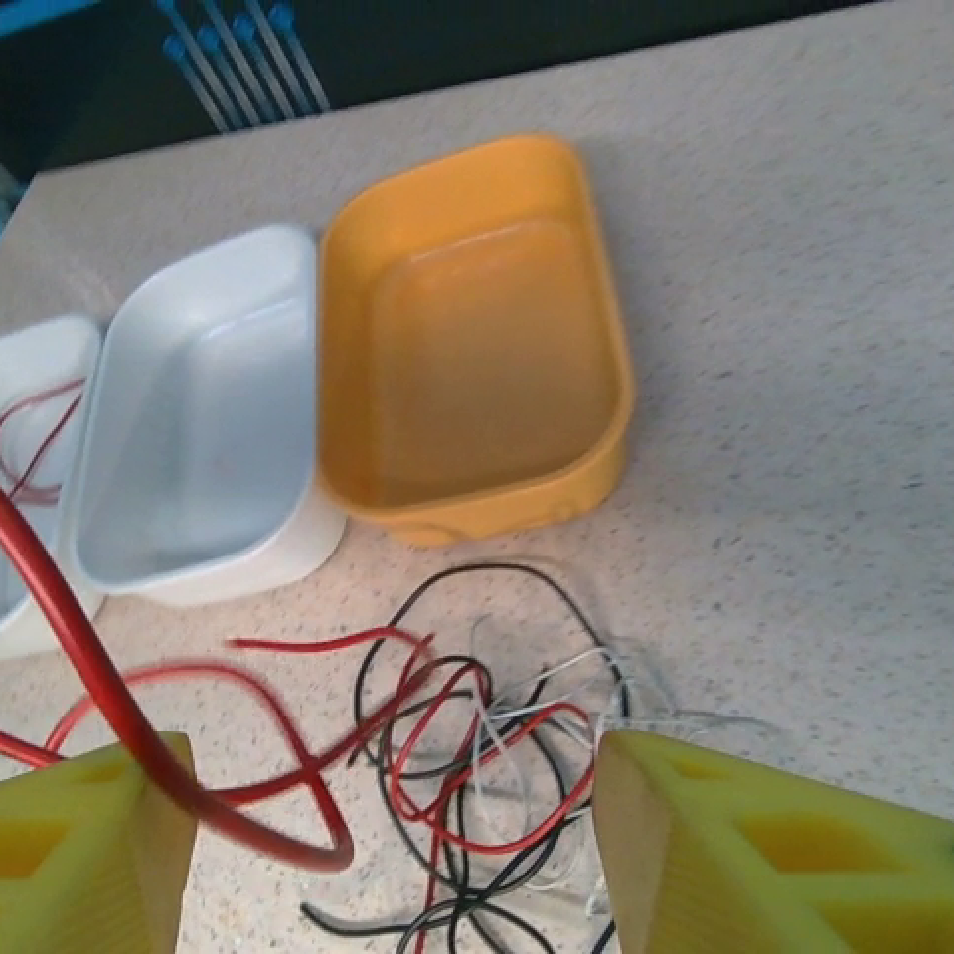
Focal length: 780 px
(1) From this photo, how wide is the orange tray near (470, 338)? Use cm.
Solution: approximately 16.4 centimetres
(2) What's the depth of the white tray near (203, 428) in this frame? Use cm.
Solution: approximately 53.6 centimetres
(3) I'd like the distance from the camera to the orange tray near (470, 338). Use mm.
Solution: approximately 482 millimetres
